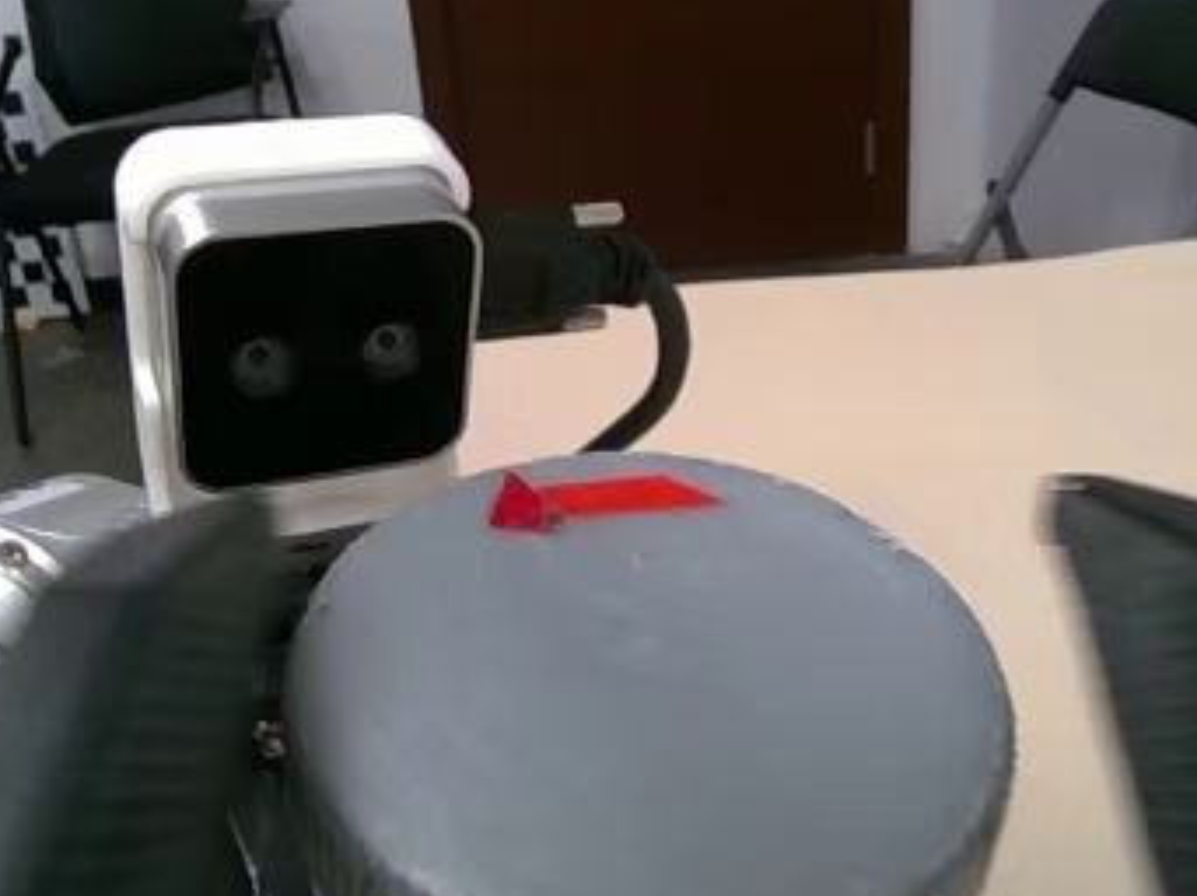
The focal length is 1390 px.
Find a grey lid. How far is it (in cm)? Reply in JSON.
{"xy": [652, 782], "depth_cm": 7.9}
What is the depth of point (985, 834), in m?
0.08
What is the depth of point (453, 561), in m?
0.10
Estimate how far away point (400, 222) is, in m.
0.18
